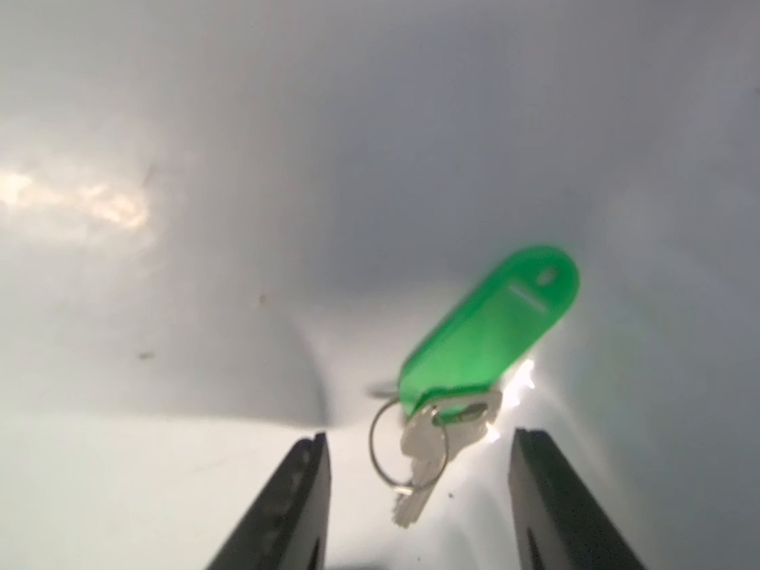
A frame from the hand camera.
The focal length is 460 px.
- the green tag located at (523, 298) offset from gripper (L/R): Right: 20 mm.
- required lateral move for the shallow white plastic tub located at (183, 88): Left.
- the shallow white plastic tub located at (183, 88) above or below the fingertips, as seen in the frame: Above.
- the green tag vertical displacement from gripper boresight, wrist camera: Up: 30 mm.
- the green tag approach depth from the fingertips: 20 mm.
